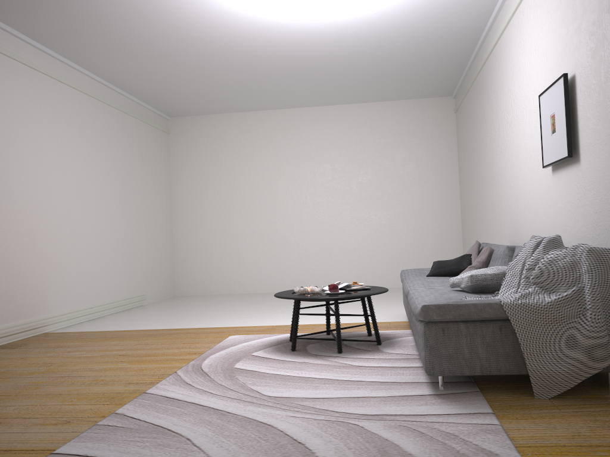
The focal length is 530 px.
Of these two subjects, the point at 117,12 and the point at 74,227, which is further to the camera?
the point at 74,227

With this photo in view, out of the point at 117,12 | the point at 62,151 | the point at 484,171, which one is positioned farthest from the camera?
the point at 484,171

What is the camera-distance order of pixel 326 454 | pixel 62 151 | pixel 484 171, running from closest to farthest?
pixel 326 454 < pixel 62 151 < pixel 484 171

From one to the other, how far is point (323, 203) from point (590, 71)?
6147mm

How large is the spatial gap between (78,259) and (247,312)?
2.17 meters

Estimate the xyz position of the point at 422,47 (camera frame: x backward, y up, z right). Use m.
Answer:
(-6.58, 2.26, 1.20)

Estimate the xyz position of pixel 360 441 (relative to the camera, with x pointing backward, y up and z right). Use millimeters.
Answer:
(-2228, -897, 144)

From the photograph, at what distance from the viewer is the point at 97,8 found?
16.7 feet

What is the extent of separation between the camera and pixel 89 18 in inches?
208

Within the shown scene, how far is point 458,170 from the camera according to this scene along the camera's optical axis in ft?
29.4

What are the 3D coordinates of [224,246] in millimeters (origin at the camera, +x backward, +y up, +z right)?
(-9363, -312, -1796)

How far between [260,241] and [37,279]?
4.09 metres

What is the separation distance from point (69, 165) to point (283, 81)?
312 cm

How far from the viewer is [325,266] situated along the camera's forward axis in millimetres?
9165

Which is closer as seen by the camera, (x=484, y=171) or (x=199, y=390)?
(x=199, y=390)

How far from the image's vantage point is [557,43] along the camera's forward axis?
3.87 meters

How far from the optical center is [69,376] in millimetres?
3679

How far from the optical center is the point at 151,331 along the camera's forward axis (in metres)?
5.49

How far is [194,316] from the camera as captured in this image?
662 cm

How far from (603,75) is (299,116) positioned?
6577mm

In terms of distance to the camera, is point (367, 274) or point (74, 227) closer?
point (74, 227)

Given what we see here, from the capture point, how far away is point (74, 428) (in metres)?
2.60

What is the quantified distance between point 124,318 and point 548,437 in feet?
19.0
